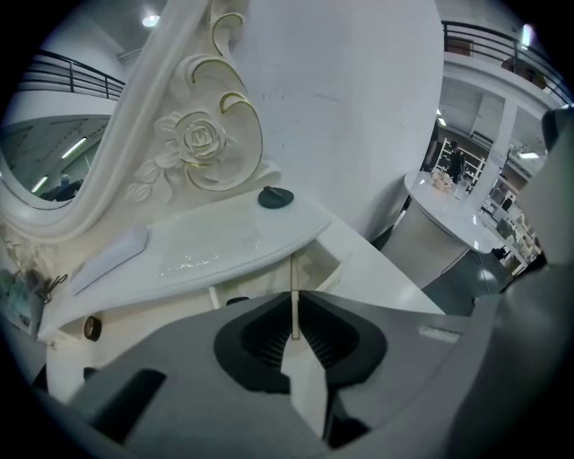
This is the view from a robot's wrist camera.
What's the depth of the surface at (333,254) in this frame, in metres? Number only. 0.158
What's the depth of the surface at (315,230) in this frame, in metres? Number only. 0.164
What's the depth of the open drawer seen at (334,264) in this frame, in metres? Number only. 0.154
What's the depth of the surface at (379,185) in this frame, in metres? Number only. 0.563
What's the depth of the surface at (412,235) in this frame, in metres? Number only. 0.563
What's the depth of the surface at (239,225) in this frame, in metres? Number only. 0.162
How far would I have to move to get from the open drawer seen at (334,264) to the surface at (315,230) in a straight line, in metres? Number only. 0.047
